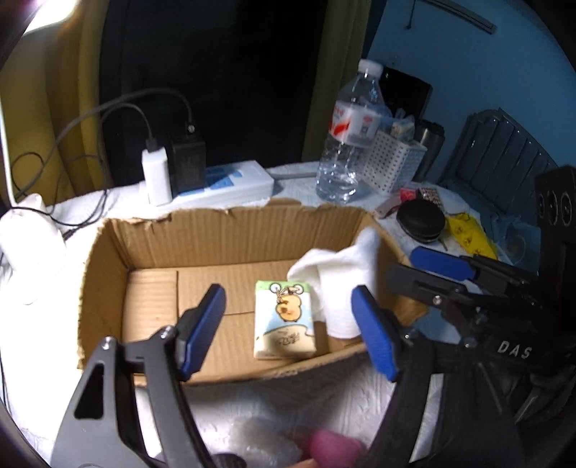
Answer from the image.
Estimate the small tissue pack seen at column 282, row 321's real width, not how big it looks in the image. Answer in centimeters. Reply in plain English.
To fit around the small tissue pack seen at column 282, row 321, the fingers should spread 4.6 cm.
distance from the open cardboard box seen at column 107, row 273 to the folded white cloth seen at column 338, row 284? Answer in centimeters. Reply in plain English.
Between the open cardboard box seen at column 107, row 273 and the folded white cloth seen at column 338, row 284, the distance is 18.7 cm.
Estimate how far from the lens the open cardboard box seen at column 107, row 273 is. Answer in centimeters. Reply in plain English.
The depth of the open cardboard box seen at column 107, row 273 is 13.6 cm.
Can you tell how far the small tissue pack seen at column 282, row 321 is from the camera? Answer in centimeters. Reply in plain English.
From the viewpoint of this photo, the small tissue pack seen at column 282, row 321 is 16.1 cm away.
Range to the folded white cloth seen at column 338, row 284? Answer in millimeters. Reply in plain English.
The z-distance from the camera to the folded white cloth seen at column 338, row 284 is 154 mm.
